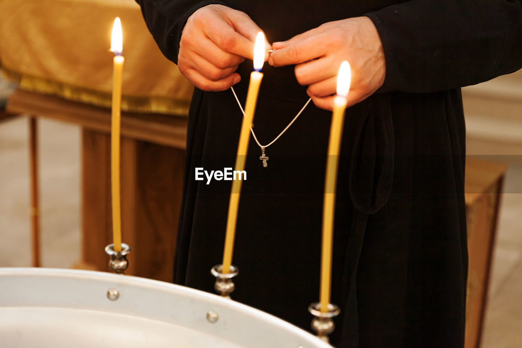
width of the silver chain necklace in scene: 0.093 m
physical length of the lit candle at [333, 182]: 0.213 m
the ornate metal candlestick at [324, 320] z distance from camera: 0.780 m
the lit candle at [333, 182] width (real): 0.009 m
